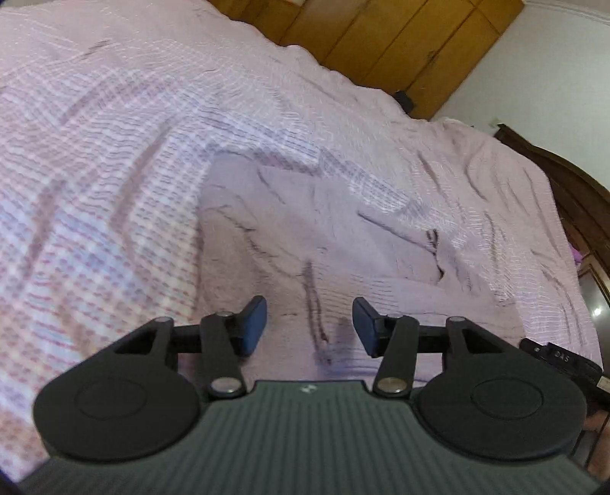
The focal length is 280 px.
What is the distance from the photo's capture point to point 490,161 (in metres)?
1.04

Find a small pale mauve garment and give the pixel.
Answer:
[290,244]

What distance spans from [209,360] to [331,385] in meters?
0.03

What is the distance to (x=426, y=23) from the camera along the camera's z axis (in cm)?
195.5

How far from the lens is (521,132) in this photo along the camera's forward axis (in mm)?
1630

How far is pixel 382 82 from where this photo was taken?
94.39 inches

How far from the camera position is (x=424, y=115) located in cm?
266.3

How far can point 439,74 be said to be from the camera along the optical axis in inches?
91.90

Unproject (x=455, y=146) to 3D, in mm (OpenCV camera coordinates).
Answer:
(713, -482, 1199)

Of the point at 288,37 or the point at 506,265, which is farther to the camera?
the point at 288,37

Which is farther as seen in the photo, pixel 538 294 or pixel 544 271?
pixel 544 271

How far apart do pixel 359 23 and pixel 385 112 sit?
1644 millimetres

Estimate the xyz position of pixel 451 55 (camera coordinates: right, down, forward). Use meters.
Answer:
(1.467, -1.962, 2.180)

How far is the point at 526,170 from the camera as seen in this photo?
995 millimetres

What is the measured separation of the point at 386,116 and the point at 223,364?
4.185 ft

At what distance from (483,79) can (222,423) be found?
10.604ft

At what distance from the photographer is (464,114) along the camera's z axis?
2.28m

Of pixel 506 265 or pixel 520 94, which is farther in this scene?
pixel 520 94

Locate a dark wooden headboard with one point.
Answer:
(564, 183)

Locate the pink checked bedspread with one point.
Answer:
(95, 171)
